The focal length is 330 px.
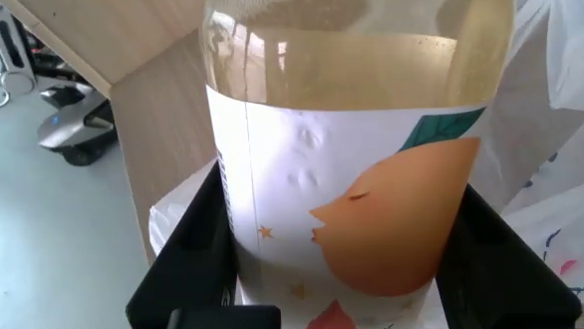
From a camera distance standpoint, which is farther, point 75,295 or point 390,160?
point 75,295

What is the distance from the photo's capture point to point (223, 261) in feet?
0.262

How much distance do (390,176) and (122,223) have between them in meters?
1.492

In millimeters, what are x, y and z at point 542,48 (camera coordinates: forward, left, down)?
(229, -179, -83)

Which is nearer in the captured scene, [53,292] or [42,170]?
[53,292]

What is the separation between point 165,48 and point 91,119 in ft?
3.918

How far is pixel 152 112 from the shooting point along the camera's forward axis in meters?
0.426

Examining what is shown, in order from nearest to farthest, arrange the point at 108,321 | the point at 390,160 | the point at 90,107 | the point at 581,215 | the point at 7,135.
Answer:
the point at 390,160, the point at 581,215, the point at 108,321, the point at 90,107, the point at 7,135

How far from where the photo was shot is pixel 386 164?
2.46 inches

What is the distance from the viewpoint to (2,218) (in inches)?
61.23

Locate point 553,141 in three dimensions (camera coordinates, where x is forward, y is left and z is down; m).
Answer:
(0.215, -0.176, -0.016)

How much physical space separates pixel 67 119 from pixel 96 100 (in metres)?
0.150

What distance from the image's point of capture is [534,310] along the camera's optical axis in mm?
64

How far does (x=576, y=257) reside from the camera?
13.5 centimetres

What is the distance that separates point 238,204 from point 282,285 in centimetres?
2.5

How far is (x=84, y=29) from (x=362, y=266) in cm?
50.1

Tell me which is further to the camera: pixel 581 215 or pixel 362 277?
pixel 581 215

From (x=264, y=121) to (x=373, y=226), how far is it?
0.106 ft

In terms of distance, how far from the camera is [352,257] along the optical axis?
0.245 ft

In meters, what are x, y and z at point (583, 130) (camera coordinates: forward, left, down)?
(0.186, -0.170, -0.020)

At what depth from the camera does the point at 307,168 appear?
6.4cm

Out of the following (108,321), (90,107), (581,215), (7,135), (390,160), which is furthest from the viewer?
(7,135)

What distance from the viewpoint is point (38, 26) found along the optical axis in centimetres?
40.9
